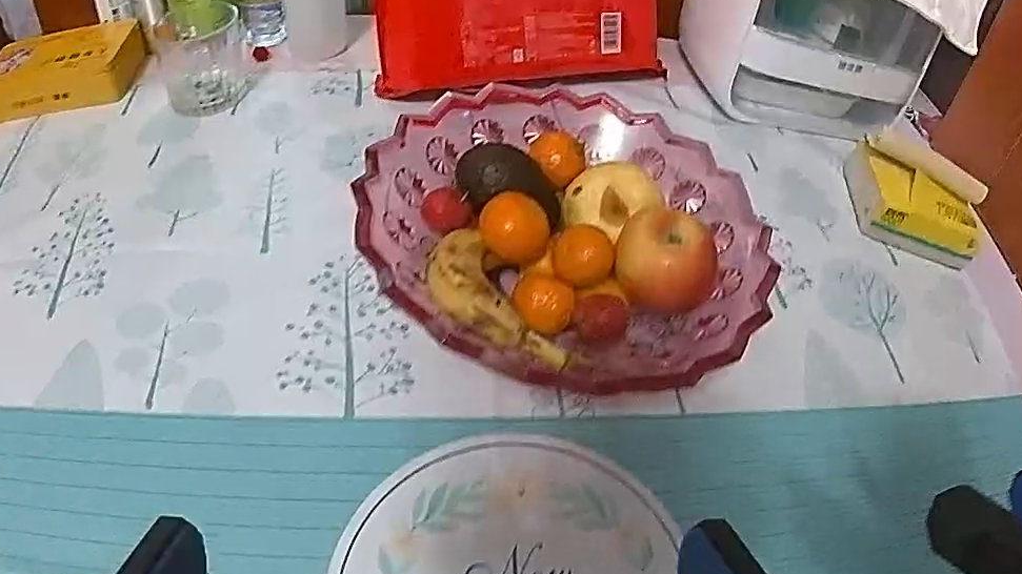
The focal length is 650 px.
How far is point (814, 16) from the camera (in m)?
0.472
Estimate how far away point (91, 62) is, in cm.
53.3
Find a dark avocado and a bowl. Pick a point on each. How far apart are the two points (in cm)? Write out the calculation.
Dark avocado: pixel (493, 168), depth: about 42.1 cm
Bowl: pixel (662, 348), depth: about 37.6 cm
Gap across the image: about 15.6 cm
Depth gap = 42.1 - 37.6 = 4.5 cm
Straight-line distance = sqrt(gap across the image^2 + depth gap^2) = sqrt(15.6^2 + 4.5^2) = 16.2 cm
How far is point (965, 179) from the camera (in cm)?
44.9
